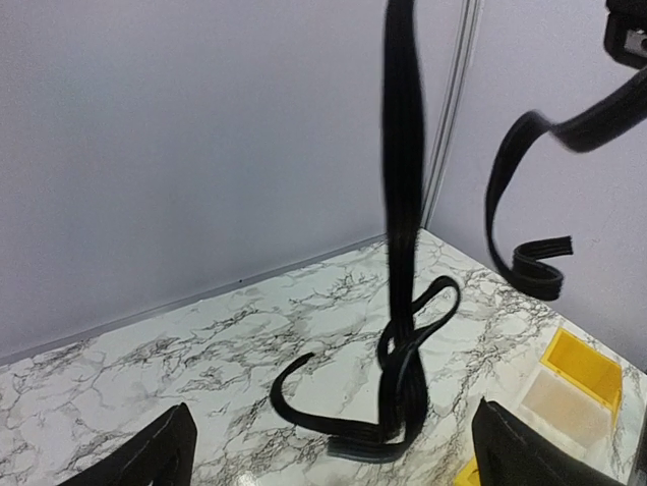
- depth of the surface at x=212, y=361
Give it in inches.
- Approximately 18.1 inches.
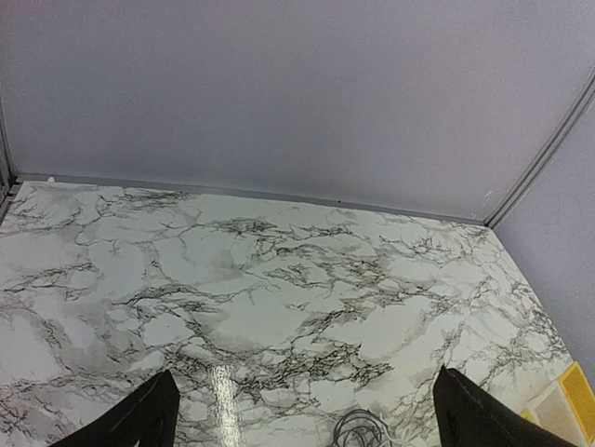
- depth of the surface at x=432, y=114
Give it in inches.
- Approximately 20.9 inches.
